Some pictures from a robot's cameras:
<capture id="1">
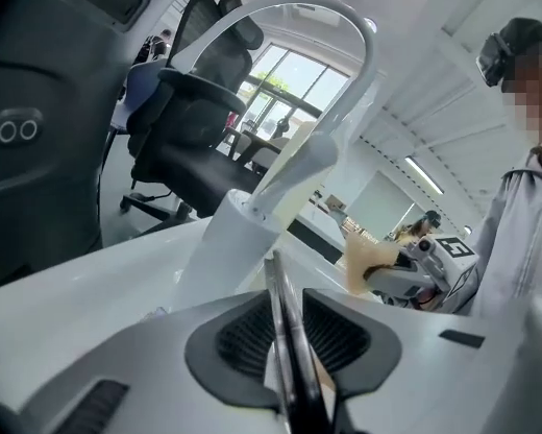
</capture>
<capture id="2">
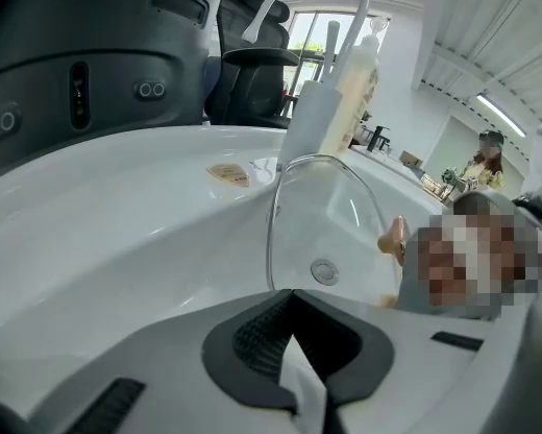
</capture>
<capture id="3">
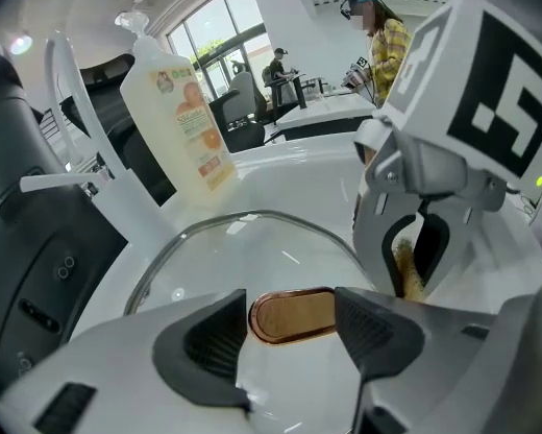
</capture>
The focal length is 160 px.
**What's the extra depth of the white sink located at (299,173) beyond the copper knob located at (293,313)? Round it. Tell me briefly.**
by 0.2 m

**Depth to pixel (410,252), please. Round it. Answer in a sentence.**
It's about 0.1 m away.

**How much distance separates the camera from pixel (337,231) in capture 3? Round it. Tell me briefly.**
Close to 0.3 m.

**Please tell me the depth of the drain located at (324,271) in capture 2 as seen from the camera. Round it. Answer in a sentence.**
The depth is 0.3 m.

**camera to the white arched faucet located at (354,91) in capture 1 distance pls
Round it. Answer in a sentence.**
I'd estimate 0.1 m.

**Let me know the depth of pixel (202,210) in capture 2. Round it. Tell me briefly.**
About 0.1 m from the camera.

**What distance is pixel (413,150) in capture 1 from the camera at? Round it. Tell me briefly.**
Depth: 2.3 m.

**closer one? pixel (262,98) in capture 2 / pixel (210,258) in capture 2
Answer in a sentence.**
The closer one is pixel (210,258) in capture 2.

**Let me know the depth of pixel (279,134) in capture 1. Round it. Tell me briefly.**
About 1.9 m.

